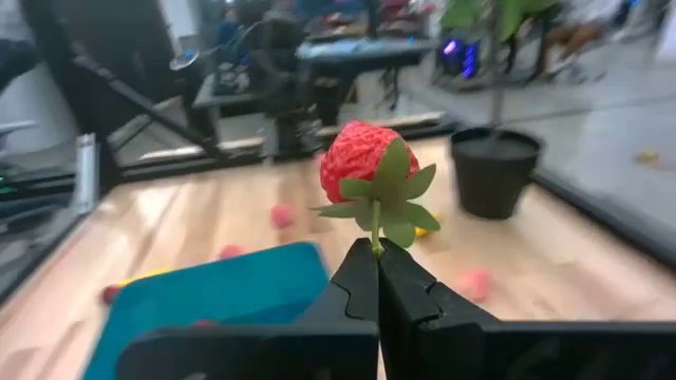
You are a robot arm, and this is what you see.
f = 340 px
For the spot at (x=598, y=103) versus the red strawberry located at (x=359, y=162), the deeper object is the spot at (x=598, y=103).
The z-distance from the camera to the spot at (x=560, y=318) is 0.32 meters.
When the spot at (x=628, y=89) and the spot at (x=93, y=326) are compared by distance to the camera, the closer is the spot at (x=93, y=326).
